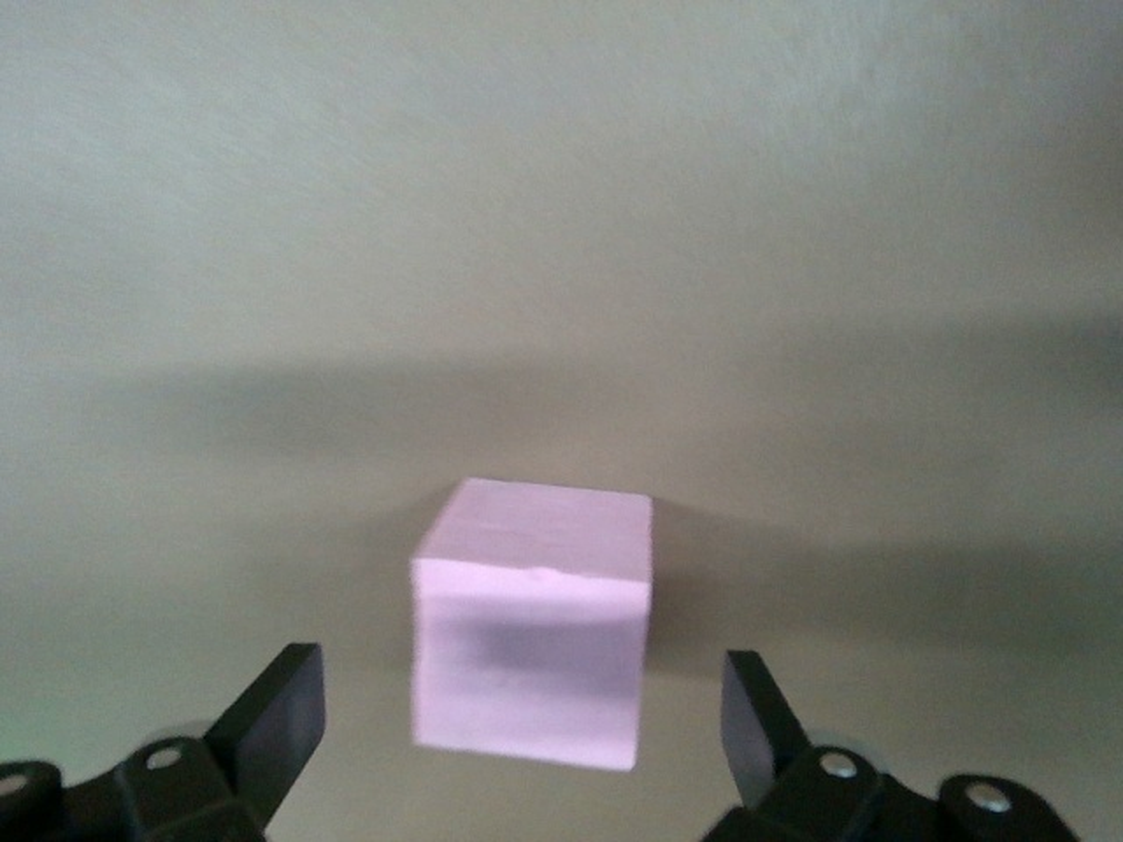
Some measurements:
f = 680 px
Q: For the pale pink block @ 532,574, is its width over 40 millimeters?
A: yes
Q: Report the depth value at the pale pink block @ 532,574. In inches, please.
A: 6.8 inches
